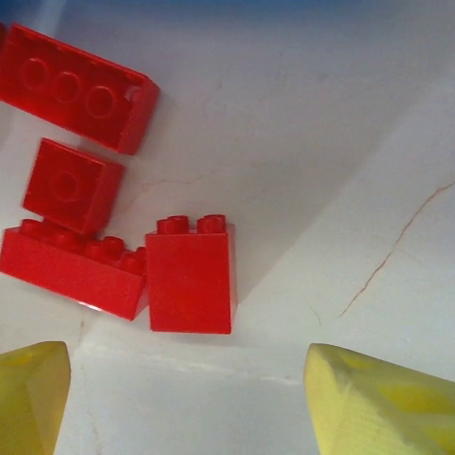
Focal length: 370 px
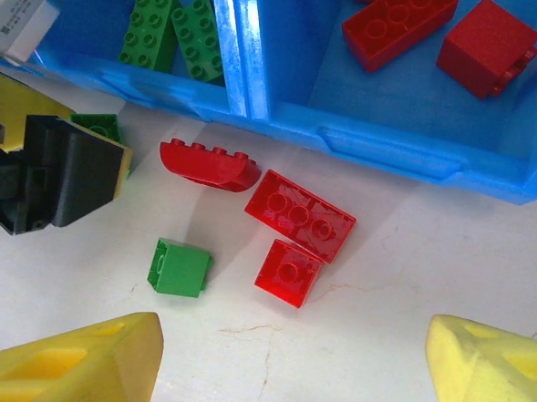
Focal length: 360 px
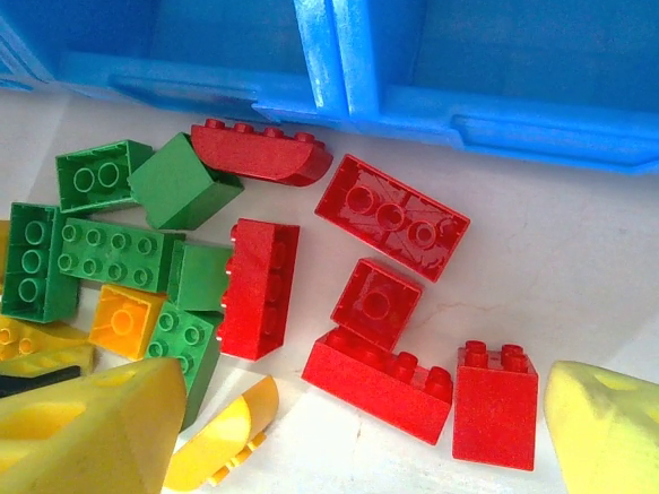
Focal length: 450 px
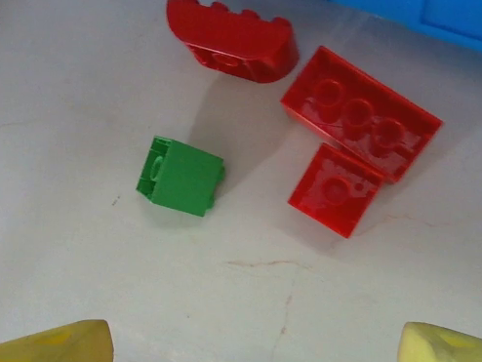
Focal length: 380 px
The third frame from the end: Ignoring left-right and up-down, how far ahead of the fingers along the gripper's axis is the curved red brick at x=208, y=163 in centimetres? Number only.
14.6
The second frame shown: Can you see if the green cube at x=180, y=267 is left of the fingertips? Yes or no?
yes
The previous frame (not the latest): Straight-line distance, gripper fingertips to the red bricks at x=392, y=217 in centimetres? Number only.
11.4
